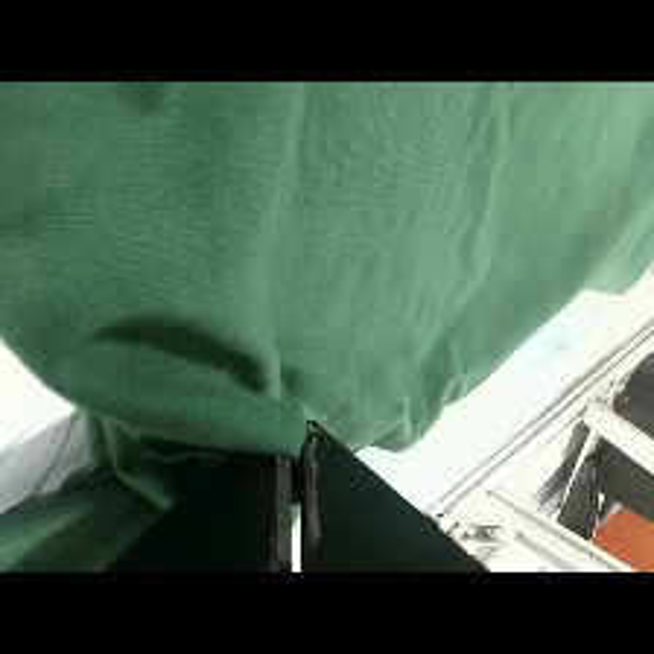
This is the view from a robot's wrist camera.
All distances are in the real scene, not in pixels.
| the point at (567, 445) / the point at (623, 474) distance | 78 millimeters |
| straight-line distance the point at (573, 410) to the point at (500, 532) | 153 millimeters |
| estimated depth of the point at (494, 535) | 427 millimeters |
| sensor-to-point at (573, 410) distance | 537 millimeters |
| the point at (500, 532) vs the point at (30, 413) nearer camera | the point at (30, 413) |
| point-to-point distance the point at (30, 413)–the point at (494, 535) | 331 millimeters |
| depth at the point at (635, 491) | 617 millimeters |
